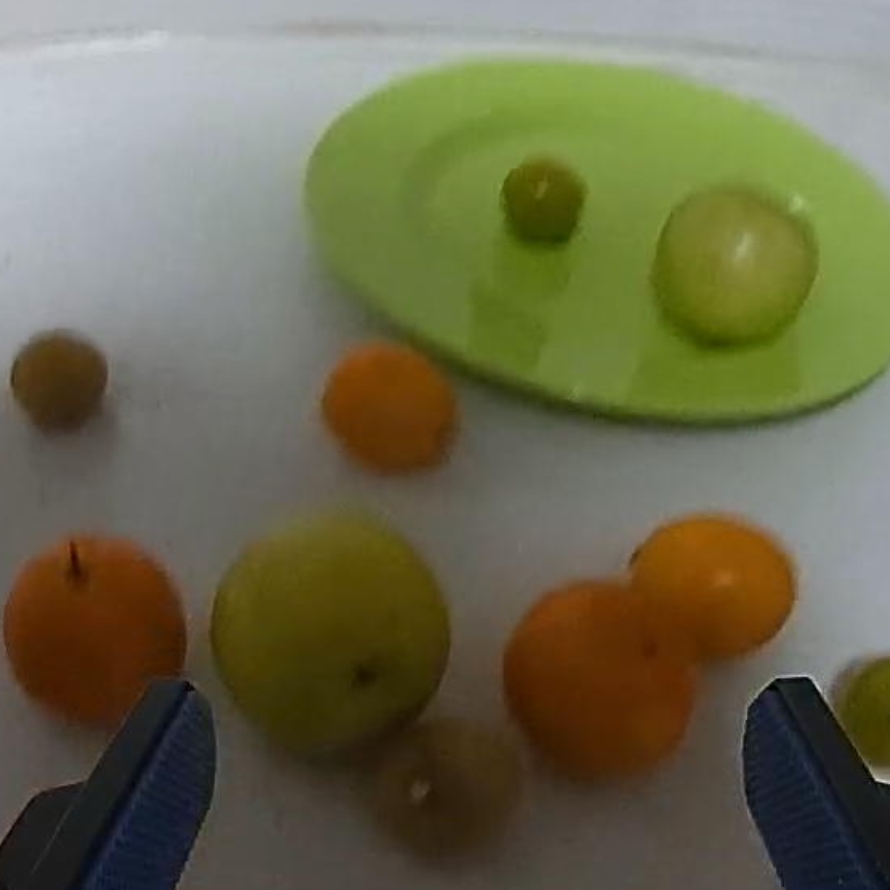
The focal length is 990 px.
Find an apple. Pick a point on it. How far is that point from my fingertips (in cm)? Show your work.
Where the fingertips would meet: pixel (488, 694), depth ≈ 12.9 cm
Apple: pixel (326, 627), depth ≈ 17.7 cm
Ahead = object depth - fingertip depth = 17.7 - 12.9 = 4.8 cm
Right of the fingertips ≈ -2.9 cm
Down from the fingertips ≈ 0.1 cm
Straight-line distance = sqrt(ahead^2 + right^2 + down^2) = sqrt(4.8^2 + (-2.9)^2 + 0.1^2) = 5.6 cm
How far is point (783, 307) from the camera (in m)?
0.282
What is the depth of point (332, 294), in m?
0.313
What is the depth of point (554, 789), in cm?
20.1
